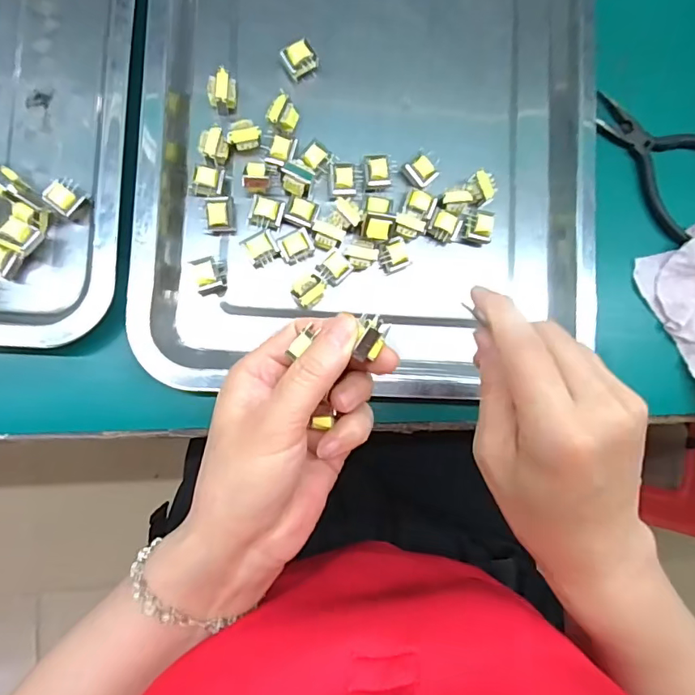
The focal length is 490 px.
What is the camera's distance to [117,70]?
0.959 feet

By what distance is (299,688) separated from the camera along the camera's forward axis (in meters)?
0.200

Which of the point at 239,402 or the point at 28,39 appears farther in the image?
the point at 28,39

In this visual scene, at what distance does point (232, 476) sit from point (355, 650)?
9.1 cm

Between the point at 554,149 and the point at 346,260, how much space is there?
16.8 centimetres

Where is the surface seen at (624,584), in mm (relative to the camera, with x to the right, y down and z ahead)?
(124, 107, 222)

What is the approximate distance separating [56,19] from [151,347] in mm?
220

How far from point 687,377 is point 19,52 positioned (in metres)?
0.494

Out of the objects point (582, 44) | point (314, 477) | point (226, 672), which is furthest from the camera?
point (582, 44)

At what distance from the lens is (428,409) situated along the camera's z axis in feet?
1.133

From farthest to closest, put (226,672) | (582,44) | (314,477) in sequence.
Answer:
(582,44)
(314,477)
(226,672)

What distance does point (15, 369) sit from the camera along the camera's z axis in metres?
0.296

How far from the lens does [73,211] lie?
0.291 meters

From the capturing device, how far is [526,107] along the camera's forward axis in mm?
342

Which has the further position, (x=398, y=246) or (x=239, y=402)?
(x=398, y=246)

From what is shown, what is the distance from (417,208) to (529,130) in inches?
4.17

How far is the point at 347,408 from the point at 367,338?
3.7cm

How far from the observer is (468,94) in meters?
0.341

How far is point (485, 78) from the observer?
341 mm

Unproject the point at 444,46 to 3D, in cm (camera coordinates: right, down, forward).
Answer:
(6.7, -20.7, 33.9)

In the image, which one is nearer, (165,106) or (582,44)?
(165,106)

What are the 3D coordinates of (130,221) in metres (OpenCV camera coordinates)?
(-0.128, -0.074, 0.290)

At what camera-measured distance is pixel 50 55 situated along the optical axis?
311mm
